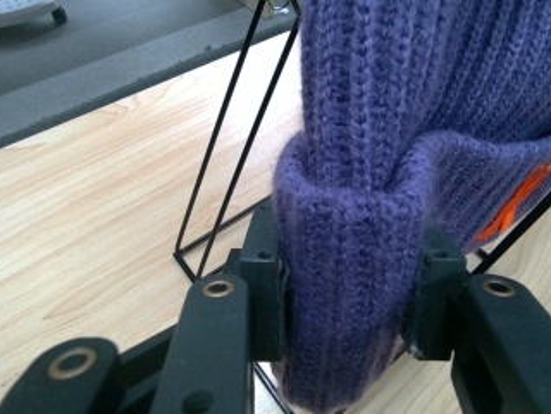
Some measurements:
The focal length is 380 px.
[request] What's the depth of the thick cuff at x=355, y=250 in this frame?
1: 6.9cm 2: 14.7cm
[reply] 1
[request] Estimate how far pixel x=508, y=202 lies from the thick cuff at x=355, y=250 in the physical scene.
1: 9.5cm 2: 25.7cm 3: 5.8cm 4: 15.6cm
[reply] 3
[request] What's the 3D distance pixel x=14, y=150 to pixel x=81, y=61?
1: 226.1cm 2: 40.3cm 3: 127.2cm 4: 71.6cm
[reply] 3
